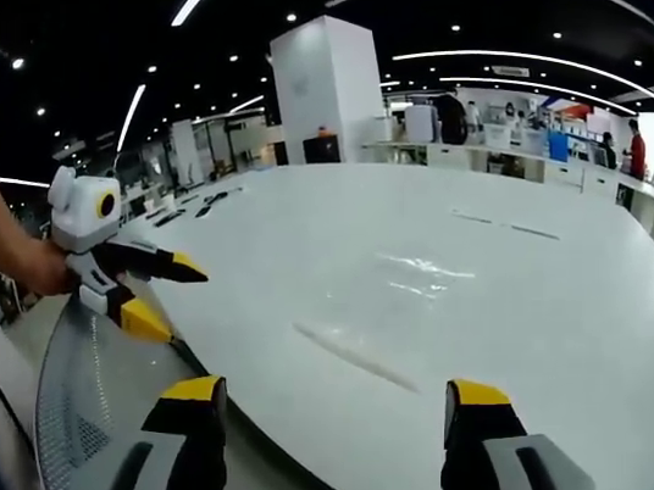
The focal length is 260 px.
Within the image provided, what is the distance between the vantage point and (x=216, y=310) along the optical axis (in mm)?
359

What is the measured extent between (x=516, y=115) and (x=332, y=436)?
21.856ft

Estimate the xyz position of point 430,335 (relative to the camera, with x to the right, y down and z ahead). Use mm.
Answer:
(115, 101, 259)

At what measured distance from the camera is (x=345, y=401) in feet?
0.669

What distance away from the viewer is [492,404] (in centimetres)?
6.8

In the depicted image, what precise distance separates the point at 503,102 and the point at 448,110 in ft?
12.832

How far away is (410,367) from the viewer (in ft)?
0.744

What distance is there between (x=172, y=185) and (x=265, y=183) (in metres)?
5.275

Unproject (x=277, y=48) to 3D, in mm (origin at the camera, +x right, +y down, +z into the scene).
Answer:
(-705, -2765, 2787)

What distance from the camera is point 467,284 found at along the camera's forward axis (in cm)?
32.7

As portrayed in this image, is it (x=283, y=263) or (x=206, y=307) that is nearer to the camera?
(x=206, y=307)

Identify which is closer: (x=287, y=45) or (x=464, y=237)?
(x=464, y=237)

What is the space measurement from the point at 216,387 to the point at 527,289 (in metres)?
0.391

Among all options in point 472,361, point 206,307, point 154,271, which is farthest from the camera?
point 206,307

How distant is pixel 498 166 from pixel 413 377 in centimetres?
512.4

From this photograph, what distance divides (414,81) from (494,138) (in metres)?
4.549

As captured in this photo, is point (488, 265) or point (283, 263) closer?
point (488, 265)

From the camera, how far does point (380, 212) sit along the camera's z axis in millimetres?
630

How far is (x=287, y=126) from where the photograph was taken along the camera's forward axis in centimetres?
321.9

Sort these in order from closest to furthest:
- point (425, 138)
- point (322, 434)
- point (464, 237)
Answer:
point (322, 434)
point (464, 237)
point (425, 138)

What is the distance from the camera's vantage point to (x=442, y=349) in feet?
0.782

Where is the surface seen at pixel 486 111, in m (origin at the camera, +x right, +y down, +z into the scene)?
(3.655, -3.187, 4.591)

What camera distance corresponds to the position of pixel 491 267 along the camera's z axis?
352 mm
